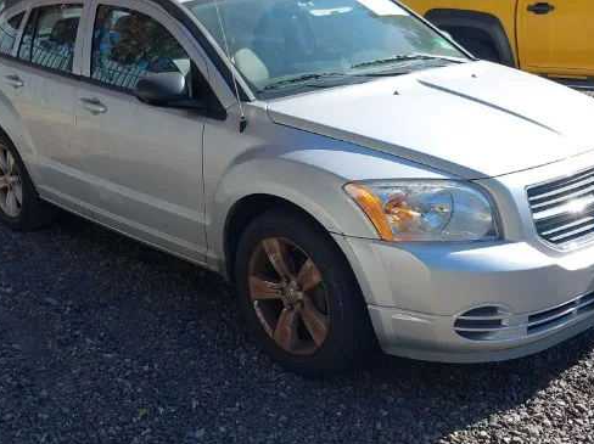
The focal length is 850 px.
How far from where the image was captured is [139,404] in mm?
3777

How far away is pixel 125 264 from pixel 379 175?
2460mm

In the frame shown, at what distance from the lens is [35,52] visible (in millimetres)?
5545

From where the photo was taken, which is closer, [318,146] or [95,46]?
[318,146]

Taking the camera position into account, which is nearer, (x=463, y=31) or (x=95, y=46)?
(x=95, y=46)

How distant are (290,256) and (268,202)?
281mm

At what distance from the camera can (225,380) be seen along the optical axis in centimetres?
398

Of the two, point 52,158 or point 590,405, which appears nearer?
point 590,405

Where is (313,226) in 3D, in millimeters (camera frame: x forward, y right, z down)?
(3708, 70, 21)

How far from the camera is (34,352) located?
14.1 ft

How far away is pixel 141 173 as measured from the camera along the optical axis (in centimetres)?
462

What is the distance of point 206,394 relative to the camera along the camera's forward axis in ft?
12.6

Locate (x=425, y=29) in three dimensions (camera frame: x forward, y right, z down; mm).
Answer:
(5292, 790, -1188)

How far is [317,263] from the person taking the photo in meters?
3.66

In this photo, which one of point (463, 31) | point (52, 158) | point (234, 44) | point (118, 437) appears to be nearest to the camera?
point (118, 437)

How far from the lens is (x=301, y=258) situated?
3.87m

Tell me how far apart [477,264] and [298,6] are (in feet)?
6.91

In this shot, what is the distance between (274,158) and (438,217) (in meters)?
0.81

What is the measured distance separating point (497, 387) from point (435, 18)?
6784 millimetres

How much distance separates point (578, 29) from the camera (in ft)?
30.2

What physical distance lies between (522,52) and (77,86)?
19.9 ft

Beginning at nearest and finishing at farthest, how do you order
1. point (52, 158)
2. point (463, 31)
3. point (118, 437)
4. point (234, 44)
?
point (118, 437) → point (234, 44) → point (52, 158) → point (463, 31)

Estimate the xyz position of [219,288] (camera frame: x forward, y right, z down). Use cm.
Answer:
(502, -46, 40)
